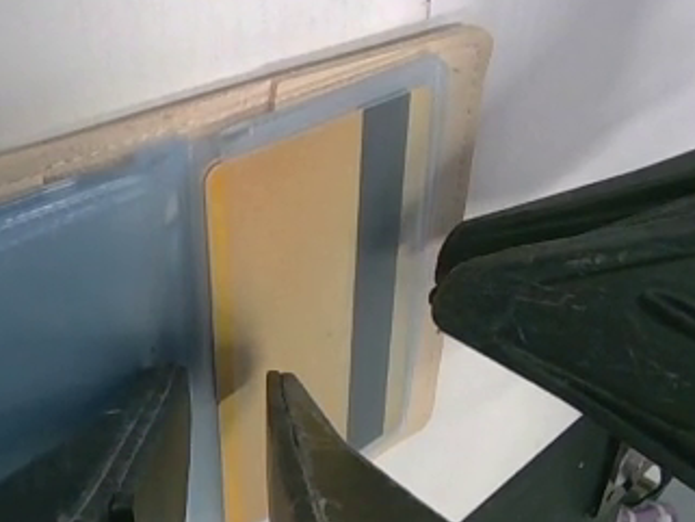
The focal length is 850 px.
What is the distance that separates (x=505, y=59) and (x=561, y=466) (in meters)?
0.209

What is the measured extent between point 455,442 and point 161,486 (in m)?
0.159

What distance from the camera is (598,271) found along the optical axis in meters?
0.152

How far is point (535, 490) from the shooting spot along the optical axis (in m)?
0.342

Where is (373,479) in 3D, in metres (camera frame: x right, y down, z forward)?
(0.003, 0.024, 0.093)

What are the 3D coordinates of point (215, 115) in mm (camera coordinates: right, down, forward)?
(-21, -23, 134)

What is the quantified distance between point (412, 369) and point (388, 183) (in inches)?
2.41

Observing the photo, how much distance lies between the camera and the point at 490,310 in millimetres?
158

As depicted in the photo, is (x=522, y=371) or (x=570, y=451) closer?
(x=522, y=371)

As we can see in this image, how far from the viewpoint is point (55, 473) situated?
8.9 centimetres

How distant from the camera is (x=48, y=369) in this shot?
12.6 cm

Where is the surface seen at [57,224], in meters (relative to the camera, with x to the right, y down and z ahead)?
(-0.041, -0.005, 0.117)

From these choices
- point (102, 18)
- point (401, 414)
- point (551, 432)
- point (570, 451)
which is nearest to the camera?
point (102, 18)

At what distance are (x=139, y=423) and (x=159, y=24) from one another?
0.056 meters

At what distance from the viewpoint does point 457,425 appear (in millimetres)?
260

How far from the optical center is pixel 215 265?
5.72 inches

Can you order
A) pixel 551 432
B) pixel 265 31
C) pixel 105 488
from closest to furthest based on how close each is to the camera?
1. pixel 105 488
2. pixel 265 31
3. pixel 551 432

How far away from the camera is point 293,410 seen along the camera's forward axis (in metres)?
0.115

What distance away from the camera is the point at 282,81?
0.468ft

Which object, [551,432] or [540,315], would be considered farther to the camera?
[551,432]

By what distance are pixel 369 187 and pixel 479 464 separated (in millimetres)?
147

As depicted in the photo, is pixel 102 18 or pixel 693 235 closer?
pixel 102 18

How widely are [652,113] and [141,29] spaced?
191 millimetres
